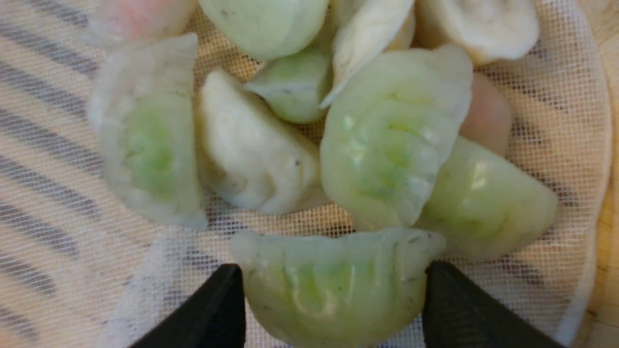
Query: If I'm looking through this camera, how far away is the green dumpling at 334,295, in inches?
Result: 3.9
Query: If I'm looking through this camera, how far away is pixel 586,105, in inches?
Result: 5.4
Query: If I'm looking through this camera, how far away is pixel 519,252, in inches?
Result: 5.4
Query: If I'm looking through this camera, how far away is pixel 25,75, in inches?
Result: 5.8
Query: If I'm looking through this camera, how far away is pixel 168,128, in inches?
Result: 4.7
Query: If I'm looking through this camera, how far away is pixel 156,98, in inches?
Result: 4.9
